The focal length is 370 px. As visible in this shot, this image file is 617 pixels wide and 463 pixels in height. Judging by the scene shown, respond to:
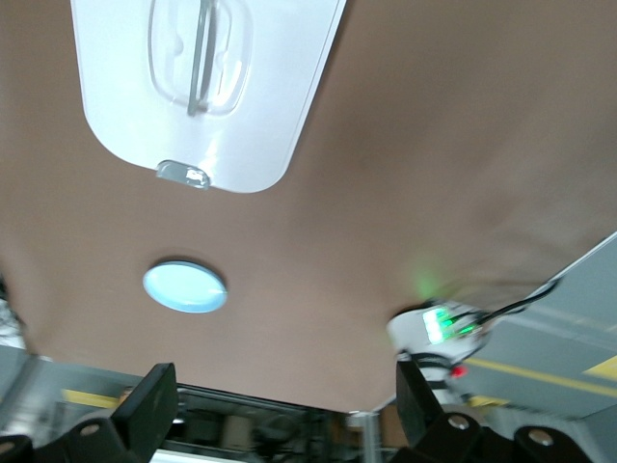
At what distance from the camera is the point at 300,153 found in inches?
24.68

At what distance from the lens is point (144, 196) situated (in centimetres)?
70.8

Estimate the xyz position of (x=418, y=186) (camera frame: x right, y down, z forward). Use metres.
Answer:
(0.193, -0.083, 0.665)

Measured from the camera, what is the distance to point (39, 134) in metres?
0.619

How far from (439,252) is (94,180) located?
69.1 centimetres

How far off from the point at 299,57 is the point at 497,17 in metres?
0.286

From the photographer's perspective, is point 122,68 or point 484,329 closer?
point 122,68

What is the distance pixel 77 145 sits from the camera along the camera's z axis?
63.0cm

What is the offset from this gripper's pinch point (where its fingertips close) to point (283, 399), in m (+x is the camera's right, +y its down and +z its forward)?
(-0.089, 0.564, 1.225)

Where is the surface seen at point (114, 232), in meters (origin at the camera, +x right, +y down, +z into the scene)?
(-0.414, 0.000, 0.781)

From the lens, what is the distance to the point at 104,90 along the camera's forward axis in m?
0.405

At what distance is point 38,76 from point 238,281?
1.753ft

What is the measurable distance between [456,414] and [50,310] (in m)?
1.188

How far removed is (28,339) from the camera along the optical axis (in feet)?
3.728

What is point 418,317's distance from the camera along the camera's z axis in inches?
35.65

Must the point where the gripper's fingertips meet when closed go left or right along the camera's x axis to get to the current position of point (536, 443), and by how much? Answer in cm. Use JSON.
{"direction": "right", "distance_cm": 6.7}

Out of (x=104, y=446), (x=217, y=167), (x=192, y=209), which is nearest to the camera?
(x=104, y=446)

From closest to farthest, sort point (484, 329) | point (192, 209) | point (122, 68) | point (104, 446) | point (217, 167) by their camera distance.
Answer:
point (104, 446) < point (122, 68) < point (217, 167) < point (192, 209) < point (484, 329)

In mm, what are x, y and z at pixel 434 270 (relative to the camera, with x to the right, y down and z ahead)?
(274, 83, 826)

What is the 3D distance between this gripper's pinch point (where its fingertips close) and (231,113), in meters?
0.328

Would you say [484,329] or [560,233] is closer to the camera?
[560,233]

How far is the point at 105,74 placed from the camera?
0.394 m

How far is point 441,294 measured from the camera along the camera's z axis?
0.890 metres

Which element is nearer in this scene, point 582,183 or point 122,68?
point 122,68

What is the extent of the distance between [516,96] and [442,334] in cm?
54.8

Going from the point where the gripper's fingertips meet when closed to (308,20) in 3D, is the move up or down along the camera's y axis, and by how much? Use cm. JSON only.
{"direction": "up", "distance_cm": 25.9}

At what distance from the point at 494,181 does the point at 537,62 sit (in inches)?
8.07
